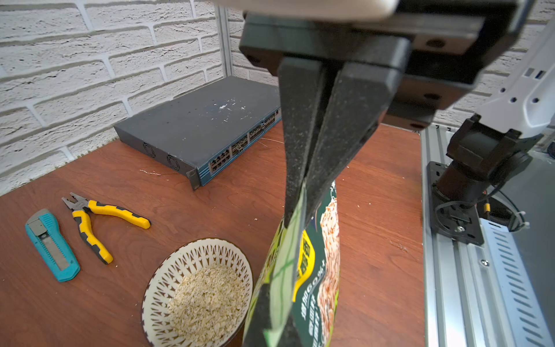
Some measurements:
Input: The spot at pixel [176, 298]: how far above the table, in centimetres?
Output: approximately 2.3 cm
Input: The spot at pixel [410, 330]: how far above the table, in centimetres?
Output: approximately 0.0 cm
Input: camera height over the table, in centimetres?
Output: approximately 28.6 cm
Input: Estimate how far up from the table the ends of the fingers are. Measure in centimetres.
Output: approximately 18.4 cm
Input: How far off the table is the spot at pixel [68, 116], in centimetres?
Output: approximately 7.1 cm
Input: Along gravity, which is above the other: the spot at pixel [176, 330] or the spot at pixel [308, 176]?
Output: the spot at pixel [308, 176]
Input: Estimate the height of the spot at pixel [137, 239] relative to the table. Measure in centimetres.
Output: approximately 0.0 cm
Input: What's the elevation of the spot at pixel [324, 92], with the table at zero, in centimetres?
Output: approximately 25.3 cm
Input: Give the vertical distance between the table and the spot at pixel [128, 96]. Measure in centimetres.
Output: approximately 6.6 cm
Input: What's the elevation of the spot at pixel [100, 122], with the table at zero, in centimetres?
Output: approximately 3.4 cm
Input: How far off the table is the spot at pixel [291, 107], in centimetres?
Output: approximately 24.5 cm
